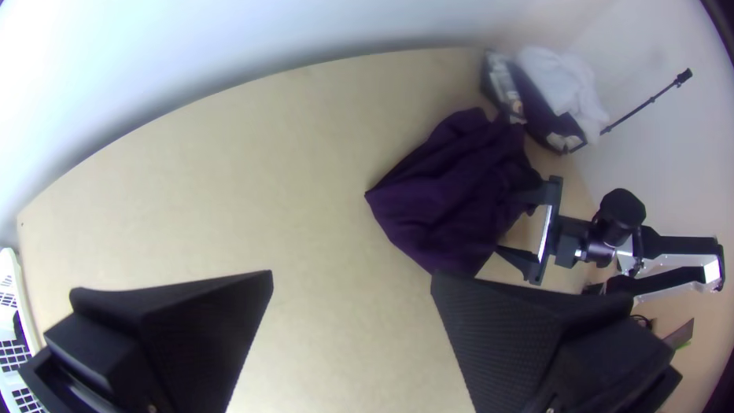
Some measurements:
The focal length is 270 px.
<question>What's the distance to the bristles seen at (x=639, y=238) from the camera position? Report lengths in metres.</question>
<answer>The camera can't see the bristles from here.</answer>
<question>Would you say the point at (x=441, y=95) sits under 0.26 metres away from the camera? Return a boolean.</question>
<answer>False</answer>
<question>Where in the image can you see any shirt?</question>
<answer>(x=457, y=197)</answer>
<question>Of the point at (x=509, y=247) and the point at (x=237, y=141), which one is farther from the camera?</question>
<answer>The point at (x=509, y=247)</answer>
